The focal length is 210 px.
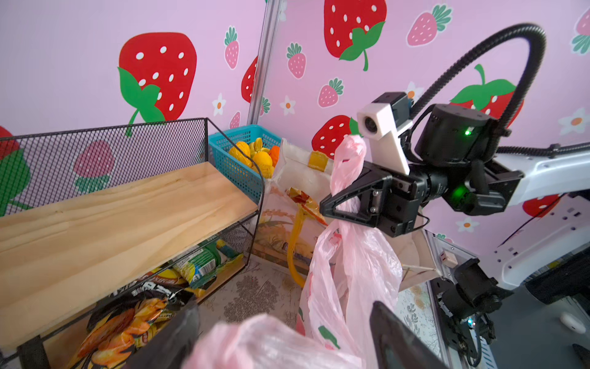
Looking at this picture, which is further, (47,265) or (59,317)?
(47,265)

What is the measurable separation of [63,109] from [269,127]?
0.61m

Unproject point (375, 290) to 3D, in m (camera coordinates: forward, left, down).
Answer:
(0.268, -0.116, 0.117)

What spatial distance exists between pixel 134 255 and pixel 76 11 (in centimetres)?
30.9

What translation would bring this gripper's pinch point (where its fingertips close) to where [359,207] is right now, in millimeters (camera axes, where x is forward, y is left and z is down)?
(174, -96, -34)

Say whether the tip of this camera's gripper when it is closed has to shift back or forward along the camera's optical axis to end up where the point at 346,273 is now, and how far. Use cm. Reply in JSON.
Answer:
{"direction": "forward", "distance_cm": 18.3}

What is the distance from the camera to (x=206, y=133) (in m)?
0.39

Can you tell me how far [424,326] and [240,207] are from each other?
501 mm

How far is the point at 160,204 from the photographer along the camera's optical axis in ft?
1.01

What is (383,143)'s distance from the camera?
24.5 centimetres

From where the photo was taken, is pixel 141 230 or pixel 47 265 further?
pixel 141 230

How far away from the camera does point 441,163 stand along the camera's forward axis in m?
0.27

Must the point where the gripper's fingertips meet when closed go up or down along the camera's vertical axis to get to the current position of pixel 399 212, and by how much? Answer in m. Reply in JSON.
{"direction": "up", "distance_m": 0.030}

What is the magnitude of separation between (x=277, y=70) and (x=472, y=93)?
0.58 meters

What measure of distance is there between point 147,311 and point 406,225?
0.33 m

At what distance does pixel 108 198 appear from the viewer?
11.39 inches

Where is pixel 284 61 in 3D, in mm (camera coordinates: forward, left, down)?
(699, 8, -421)

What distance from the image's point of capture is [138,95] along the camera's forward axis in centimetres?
38.9

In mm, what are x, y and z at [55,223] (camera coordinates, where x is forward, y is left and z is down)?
(244, 273, 32)

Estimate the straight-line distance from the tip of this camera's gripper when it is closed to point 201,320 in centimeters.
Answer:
34.4

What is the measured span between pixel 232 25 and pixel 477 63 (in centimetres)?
63.7

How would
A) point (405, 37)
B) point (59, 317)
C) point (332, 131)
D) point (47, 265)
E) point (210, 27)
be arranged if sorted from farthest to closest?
point (332, 131) → point (405, 37) → point (210, 27) → point (47, 265) → point (59, 317)

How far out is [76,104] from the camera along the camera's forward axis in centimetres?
31.1

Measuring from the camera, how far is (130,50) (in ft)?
1.13

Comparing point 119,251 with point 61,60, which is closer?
point 119,251

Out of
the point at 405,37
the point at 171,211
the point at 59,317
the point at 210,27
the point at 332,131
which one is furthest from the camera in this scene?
the point at 332,131

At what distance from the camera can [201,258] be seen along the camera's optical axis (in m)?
0.37
